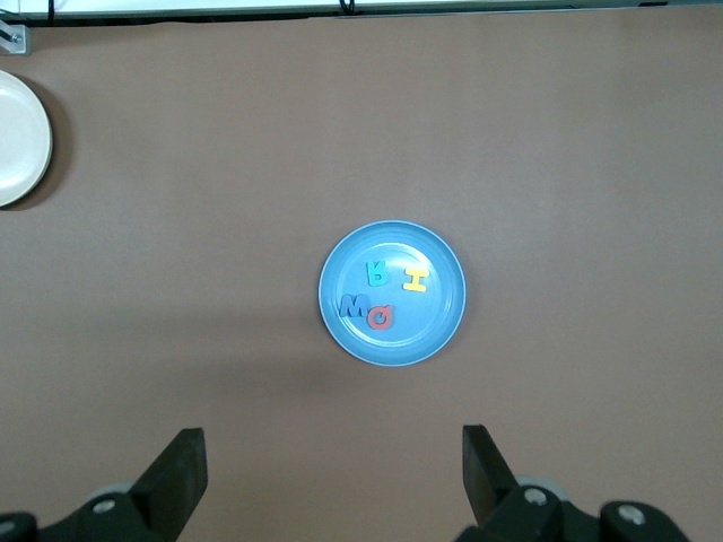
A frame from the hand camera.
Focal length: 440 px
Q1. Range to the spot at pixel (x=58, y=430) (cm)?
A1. approximately 64.1 cm

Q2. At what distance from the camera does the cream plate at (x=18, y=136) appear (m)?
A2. approximately 0.633 m

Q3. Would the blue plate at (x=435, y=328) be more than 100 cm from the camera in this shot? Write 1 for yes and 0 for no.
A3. 0

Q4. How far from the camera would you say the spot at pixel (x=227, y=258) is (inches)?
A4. approximately 24.6 in

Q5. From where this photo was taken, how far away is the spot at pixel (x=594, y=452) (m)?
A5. approximately 0.601 m

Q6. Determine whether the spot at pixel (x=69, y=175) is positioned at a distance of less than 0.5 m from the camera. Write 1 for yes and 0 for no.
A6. 0

